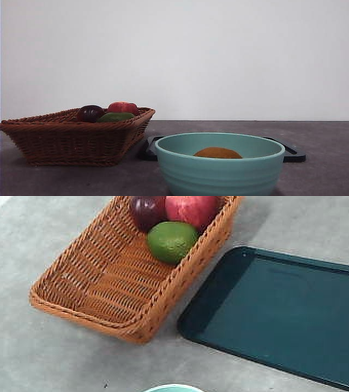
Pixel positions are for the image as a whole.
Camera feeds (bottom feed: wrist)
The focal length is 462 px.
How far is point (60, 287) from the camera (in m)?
0.627
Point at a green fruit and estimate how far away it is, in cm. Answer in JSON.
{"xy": [172, 240], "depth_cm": 59.1}
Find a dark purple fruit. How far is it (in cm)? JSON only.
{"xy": [149, 207], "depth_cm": 63.8}
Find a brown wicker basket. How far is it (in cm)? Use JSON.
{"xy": [131, 256], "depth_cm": 67.3}
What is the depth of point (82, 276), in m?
0.646
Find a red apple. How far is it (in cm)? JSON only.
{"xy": [193, 203], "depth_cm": 60.6}
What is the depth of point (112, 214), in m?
0.667
